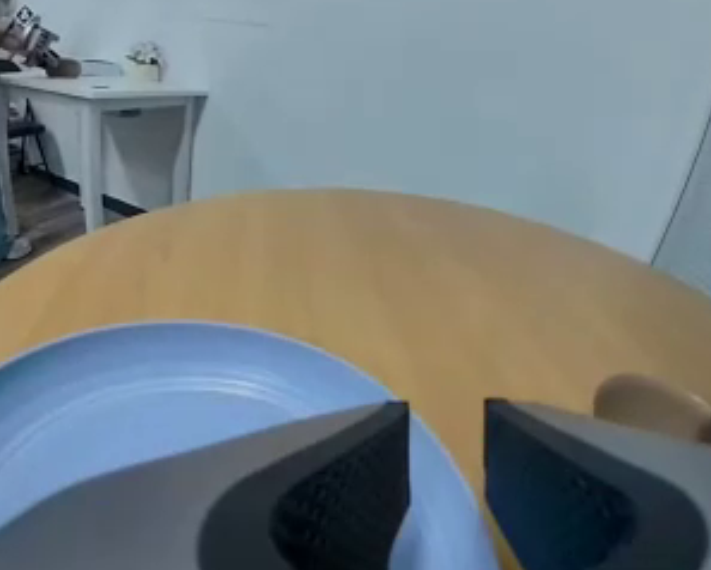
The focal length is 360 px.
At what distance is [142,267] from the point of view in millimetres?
314

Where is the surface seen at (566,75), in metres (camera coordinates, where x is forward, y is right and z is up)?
(0.961, 0.706, 0.722)

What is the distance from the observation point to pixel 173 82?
145.8cm

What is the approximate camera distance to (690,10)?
0.666 meters

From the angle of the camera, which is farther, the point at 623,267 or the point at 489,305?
the point at 623,267

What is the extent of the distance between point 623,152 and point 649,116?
0.540ft

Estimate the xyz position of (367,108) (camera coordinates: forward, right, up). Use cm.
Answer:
(125.2, 2.5, 65.5)

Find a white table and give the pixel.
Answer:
(92, 168)

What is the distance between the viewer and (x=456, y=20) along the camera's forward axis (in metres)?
1.009

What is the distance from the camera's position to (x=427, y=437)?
0.171 metres

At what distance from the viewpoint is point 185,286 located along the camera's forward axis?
30.4 centimetres

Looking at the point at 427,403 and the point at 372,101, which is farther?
the point at 372,101

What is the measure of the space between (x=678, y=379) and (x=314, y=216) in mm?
465

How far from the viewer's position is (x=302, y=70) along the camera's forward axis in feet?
4.141

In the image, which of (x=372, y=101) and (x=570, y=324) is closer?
(x=570, y=324)

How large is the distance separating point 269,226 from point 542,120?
1.104 metres

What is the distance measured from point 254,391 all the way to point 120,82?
1700mm

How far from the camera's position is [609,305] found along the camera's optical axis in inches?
14.95
